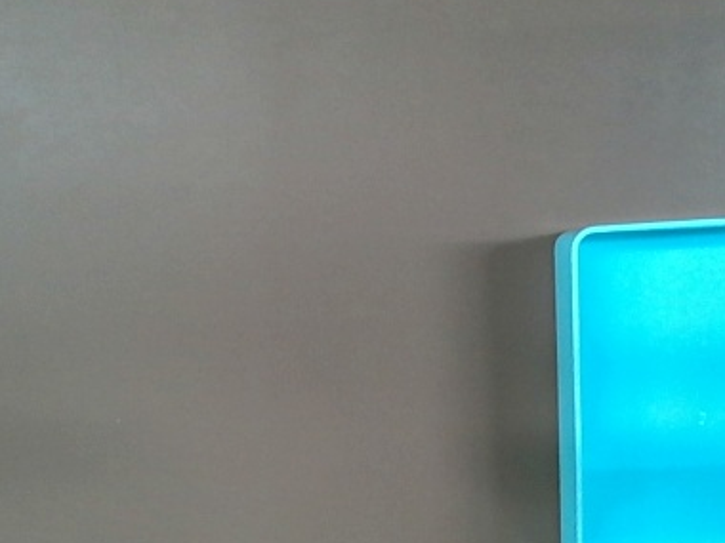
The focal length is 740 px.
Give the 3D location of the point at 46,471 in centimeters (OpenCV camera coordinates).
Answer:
(-25.1, 16.0, 58.5)

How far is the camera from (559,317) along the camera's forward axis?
0.54 metres

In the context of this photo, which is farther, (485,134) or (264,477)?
(264,477)

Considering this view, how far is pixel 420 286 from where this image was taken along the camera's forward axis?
1.823 feet

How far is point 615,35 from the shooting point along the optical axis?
0.53 metres

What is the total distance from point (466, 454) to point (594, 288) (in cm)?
16.1

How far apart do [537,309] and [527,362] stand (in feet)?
0.14

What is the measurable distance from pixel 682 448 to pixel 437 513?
0.647 ft

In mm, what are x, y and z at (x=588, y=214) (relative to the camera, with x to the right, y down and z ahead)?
(167, -42, 544)

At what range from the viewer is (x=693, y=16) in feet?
1.72

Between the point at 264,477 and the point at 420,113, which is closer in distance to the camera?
the point at 420,113

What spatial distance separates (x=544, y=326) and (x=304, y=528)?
0.814ft

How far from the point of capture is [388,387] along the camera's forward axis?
565mm

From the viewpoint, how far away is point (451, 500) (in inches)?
22.55

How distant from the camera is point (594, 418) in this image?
0.56m

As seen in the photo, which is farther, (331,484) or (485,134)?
(331,484)

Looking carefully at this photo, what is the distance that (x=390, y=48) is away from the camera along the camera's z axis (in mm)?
538

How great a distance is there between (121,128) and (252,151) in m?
0.10

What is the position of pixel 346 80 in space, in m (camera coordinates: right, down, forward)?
(-0.011, -0.137, 0.542)

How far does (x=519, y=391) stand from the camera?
0.56 metres

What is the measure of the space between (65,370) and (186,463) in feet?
0.39
